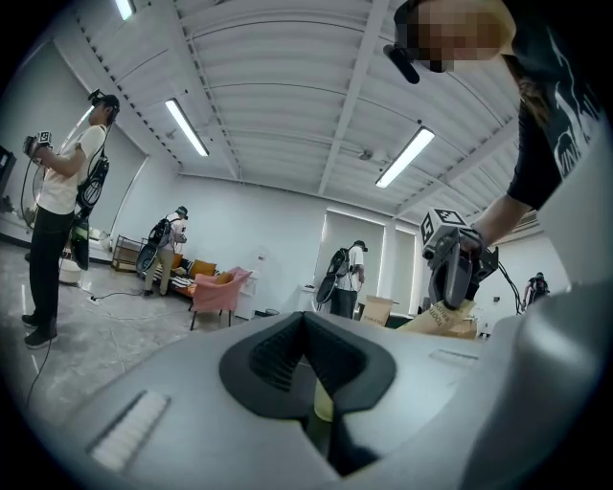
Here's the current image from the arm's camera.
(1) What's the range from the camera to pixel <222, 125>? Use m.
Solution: 1.69
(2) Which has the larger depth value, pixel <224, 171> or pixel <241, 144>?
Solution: pixel <224, 171>
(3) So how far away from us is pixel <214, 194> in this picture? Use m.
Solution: 3.03
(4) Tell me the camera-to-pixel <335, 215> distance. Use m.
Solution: 3.24
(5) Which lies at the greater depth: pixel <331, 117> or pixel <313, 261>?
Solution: pixel <313, 261>
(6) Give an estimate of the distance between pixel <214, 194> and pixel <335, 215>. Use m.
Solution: 2.90
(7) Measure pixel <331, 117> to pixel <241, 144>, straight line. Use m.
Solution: 1.61
